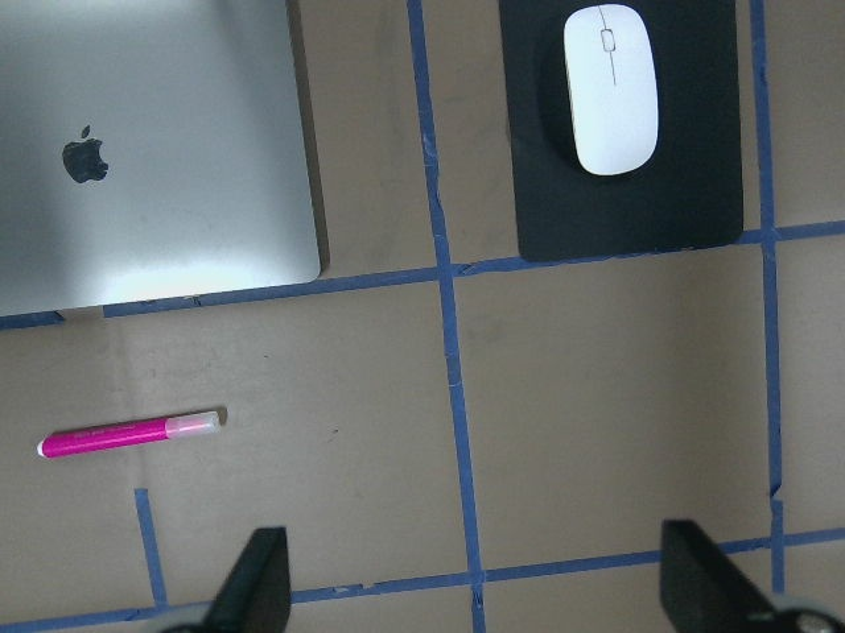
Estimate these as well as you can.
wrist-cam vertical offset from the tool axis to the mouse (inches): up: 7.9
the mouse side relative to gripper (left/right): right
